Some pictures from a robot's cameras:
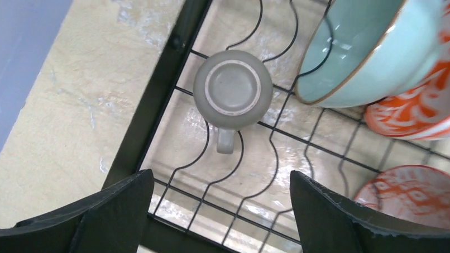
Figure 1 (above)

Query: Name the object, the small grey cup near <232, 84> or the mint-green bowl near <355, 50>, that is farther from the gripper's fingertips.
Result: mint-green bowl
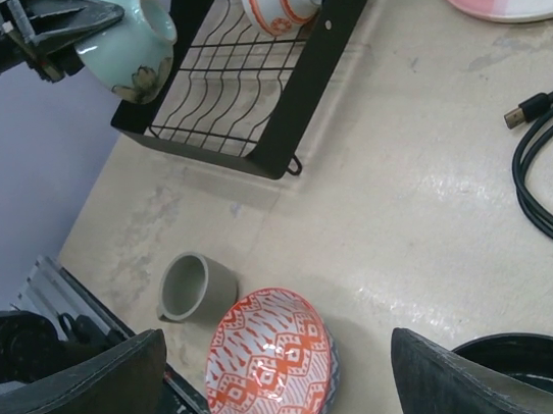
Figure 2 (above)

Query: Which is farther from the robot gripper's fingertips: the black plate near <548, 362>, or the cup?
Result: cup
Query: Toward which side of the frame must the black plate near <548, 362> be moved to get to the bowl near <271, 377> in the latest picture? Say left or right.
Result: left
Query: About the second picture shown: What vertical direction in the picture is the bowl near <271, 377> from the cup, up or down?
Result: down
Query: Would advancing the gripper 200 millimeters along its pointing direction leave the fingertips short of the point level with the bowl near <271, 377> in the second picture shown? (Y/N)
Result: N.
